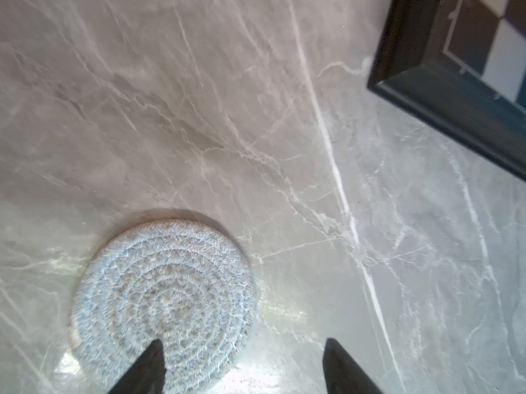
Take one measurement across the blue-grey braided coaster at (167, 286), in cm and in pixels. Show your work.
Physical span: about 10.1 cm
Edges: (77, 291), (251, 326)
Apparent span = sqrt((251 - 77)^2 + (326 - 291)^2) = 177 px
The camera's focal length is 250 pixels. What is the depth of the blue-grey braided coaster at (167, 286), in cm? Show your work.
Distance from the camera = focal length * physical span / apparent span = 250 * 10.1 / 177 = 14.3 cm
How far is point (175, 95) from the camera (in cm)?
13.4
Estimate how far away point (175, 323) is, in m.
0.14
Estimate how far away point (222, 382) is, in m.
0.17
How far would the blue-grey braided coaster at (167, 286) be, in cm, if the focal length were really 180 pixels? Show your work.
Distance from the camera = focal length * physical span / apparent span = 180 * 10.1 / 177 = 10.3 cm
